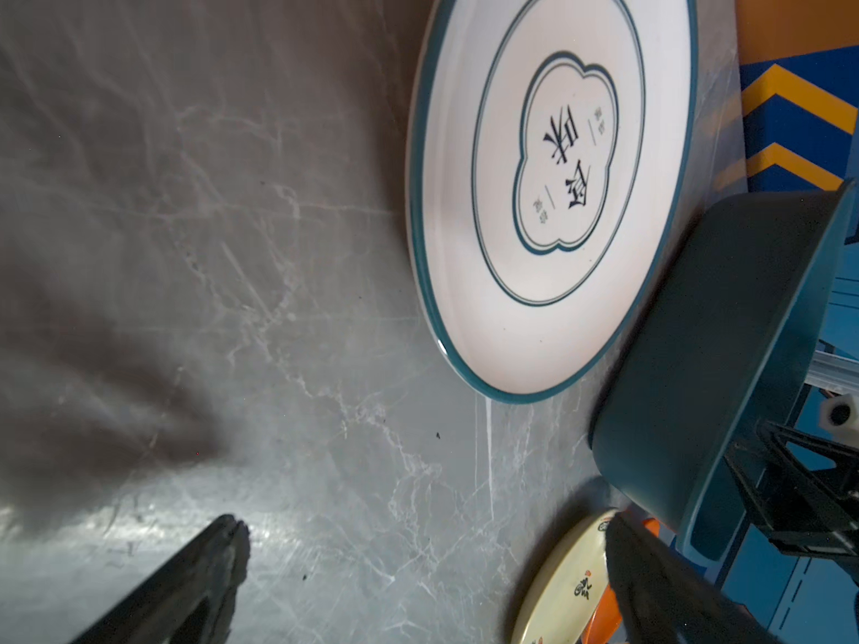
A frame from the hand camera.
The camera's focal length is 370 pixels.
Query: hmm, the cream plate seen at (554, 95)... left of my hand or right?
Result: Right.
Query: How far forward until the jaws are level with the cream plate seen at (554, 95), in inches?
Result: 4.0in.
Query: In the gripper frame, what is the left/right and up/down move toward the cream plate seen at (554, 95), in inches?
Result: 2.0in right and 3.8in up.
